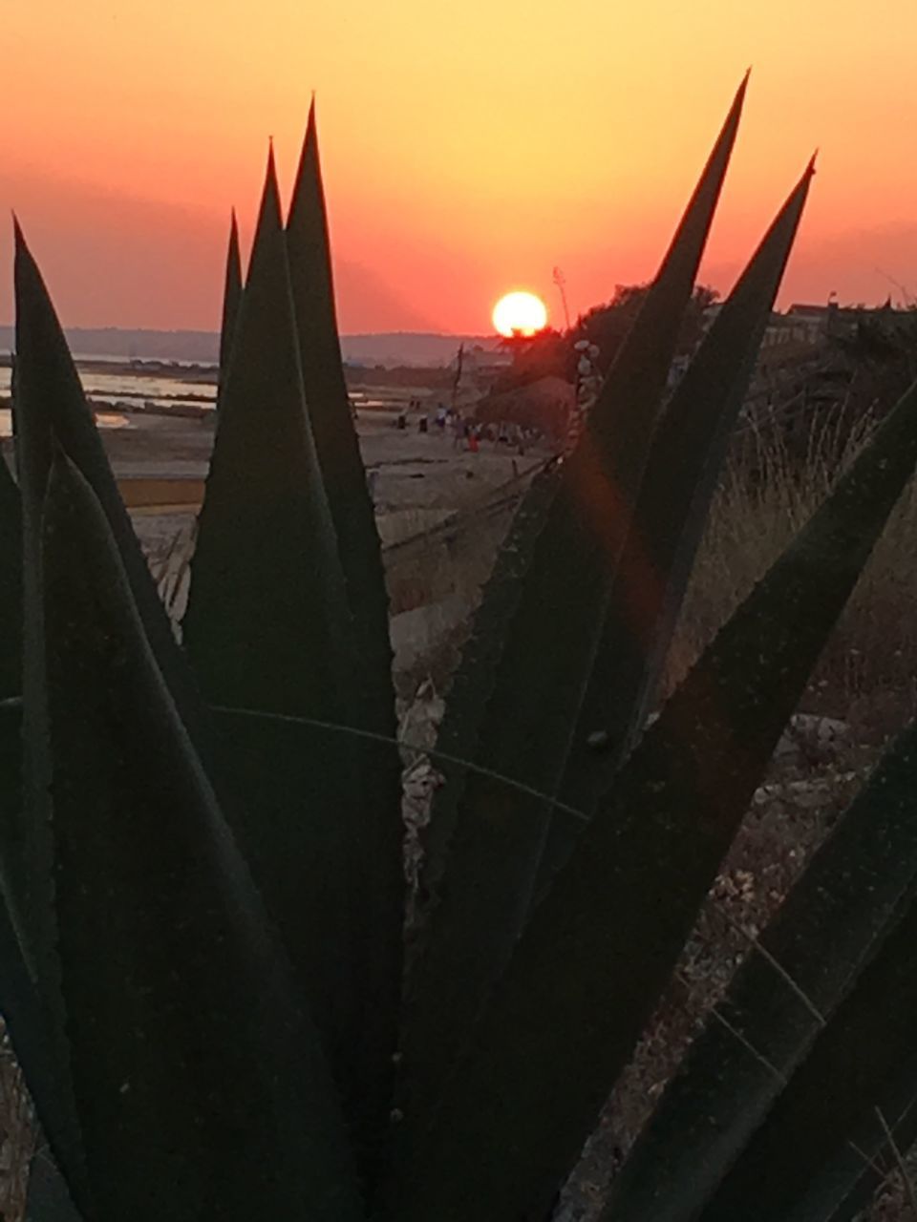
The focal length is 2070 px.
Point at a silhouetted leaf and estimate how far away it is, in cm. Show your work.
Pixel: (367, 631)
Edges: (309, 125), (382, 1129)
Apparent span = √((382 - 309)² + (1129 - 125)²) = 1007 px
True span ≈ 105.0 cm
Distance from the camera = focal length · true span / apparent span = 2070 · 105.0 / 1007 = 215.8 cm
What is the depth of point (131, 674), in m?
2.07
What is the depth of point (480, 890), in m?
2.15
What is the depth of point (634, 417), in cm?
214.0
